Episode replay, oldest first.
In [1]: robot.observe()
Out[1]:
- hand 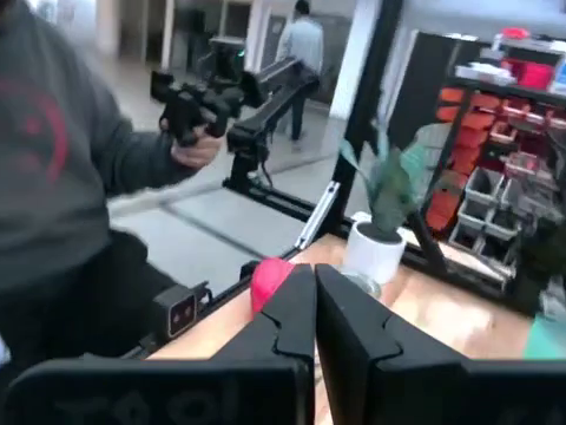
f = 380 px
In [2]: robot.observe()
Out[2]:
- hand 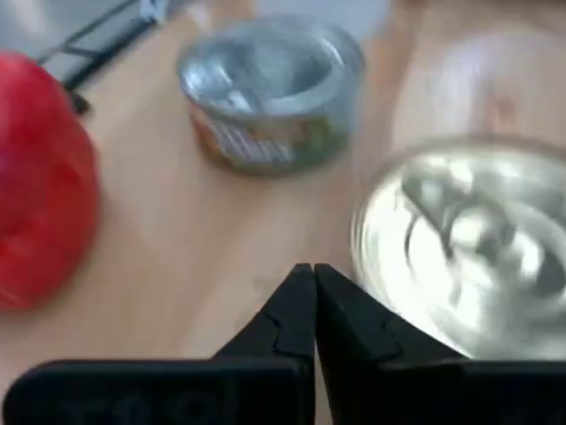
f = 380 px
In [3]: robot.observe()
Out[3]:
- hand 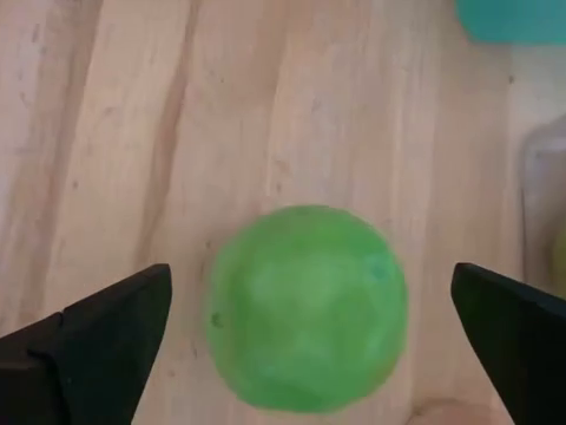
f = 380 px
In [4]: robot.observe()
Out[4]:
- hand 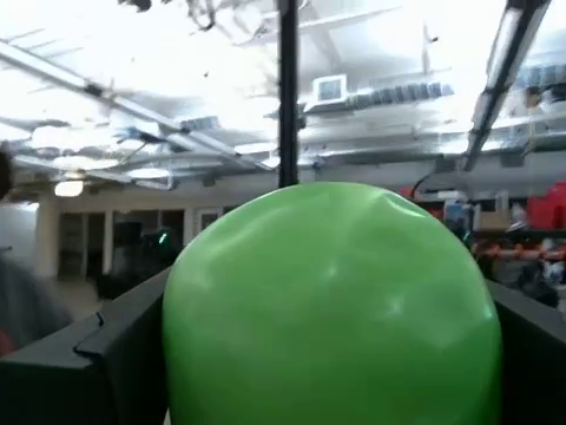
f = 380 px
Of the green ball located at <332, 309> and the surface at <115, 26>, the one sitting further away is the surface at <115, 26>.
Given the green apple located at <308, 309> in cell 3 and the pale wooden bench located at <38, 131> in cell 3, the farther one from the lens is the pale wooden bench.
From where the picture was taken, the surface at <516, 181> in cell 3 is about 223 mm away.
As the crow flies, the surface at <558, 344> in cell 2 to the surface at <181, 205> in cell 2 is 144 mm.
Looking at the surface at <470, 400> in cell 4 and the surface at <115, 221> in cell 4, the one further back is the surface at <115, 221> in cell 4.
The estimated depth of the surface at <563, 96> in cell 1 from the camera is 1885 mm.
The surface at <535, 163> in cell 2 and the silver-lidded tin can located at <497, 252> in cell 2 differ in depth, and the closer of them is the silver-lidded tin can located at <497, 252> in cell 2.
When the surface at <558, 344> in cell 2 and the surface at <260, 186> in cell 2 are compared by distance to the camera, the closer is the surface at <558, 344> in cell 2.
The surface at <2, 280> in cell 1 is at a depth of 442 mm.
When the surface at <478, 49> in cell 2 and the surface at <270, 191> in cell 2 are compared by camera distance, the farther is the surface at <478, 49> in cell 2.
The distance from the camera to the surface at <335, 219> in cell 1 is 771 mm.
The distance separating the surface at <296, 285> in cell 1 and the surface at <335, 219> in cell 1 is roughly 692 mm.
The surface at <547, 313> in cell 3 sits 74 mm from the camera.
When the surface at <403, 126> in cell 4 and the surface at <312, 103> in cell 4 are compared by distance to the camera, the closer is the surface at <312, 103> in cell 4.
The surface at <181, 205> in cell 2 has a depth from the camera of 164 mm.
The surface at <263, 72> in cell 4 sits 3124 mm from the camera.
